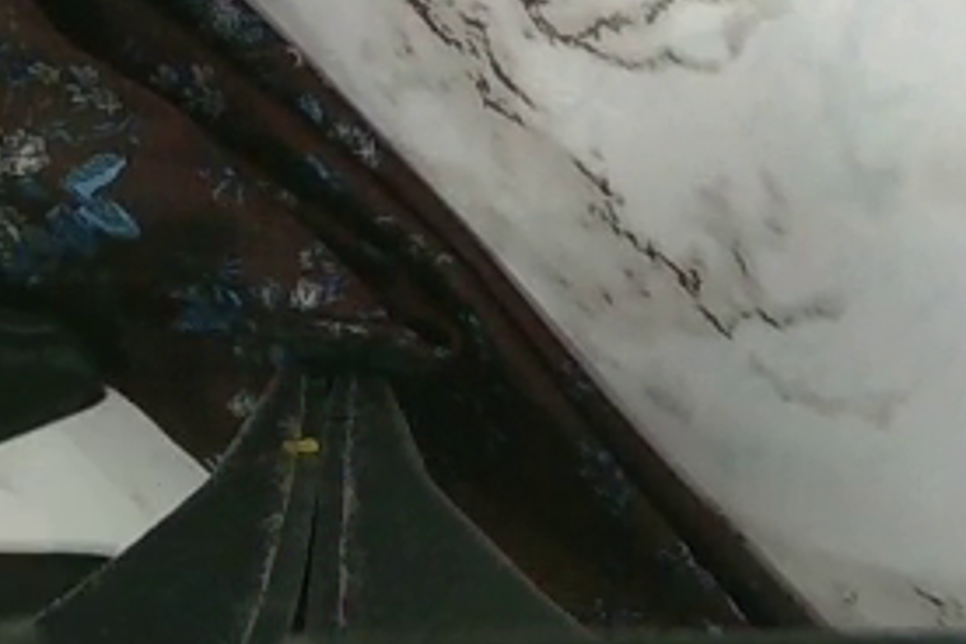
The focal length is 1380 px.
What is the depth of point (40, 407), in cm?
14.7
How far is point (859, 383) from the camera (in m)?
0.13
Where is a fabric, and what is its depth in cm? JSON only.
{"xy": [75, 117], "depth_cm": 13.6}
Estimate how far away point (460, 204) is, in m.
0.15
